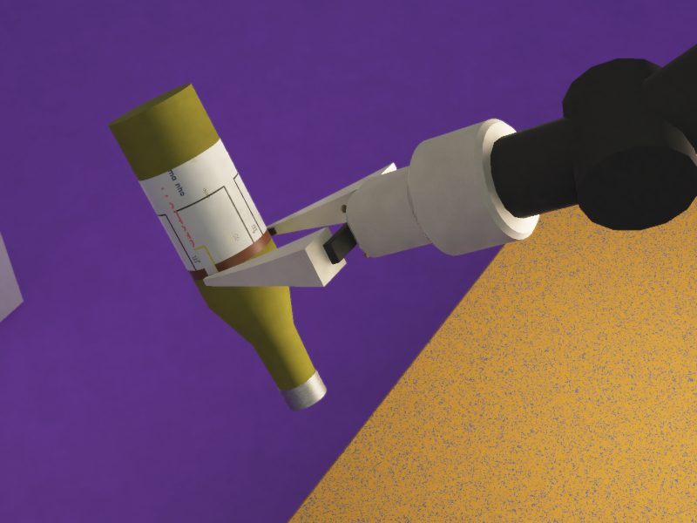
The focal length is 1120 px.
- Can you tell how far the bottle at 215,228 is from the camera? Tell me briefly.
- 28.3 inches from the camera.
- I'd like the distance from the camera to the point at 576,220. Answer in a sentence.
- I'd estimate 50.2 inches.
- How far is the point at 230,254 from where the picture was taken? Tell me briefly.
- Depth: 28.5 inches.
